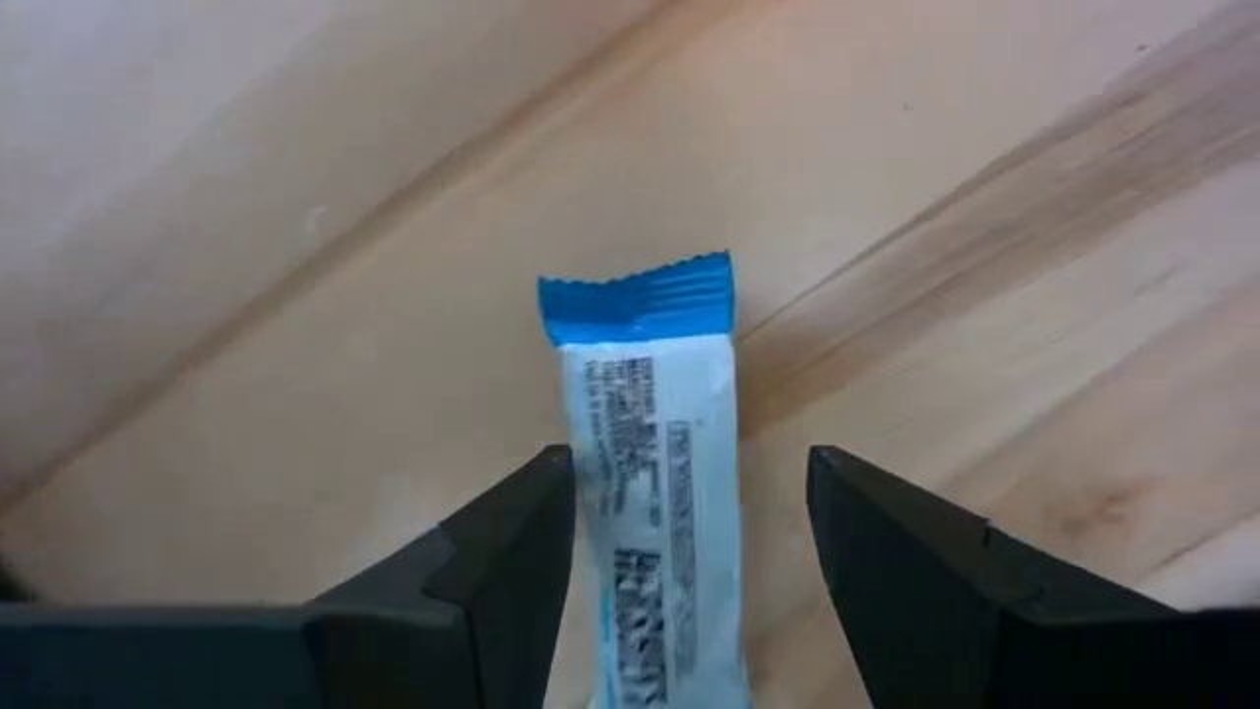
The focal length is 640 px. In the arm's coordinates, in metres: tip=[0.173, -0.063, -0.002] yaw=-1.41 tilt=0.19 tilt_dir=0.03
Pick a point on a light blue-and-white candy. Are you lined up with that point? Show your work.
Light blue-and-white candy: at (650, 495)
Going straight down, the gripper lands at: (694, 472)
Error right in the picture ~ -0.009 m
Error up in the picture ~ -0.003 m
Picture right, in the arm's axes = (cos(yaw), sin(yaw)) = (cos(-1.41), sin(-1.41)) = (0.160, -0.987)
Picture up, in the arm's axes = (-sin(yaw), cos(yaw)) = (0.987, 0.160)
Move = error right * picture right + error up * picture up = -0.009 * (0.160, -0.987) + (-0.003) * (0.987, 0.160) = (-0.004, 0.008) m
Target = tip + move = (0.173, -0.063) + (-0.004, 0.008) = (0.169, -0.055) m
Distance to move = sqrt((-0.004)**2 + 0.008**2) = 0.009 m
Lined up (within 0.02 m)? 0.009 < 0.02, so yes
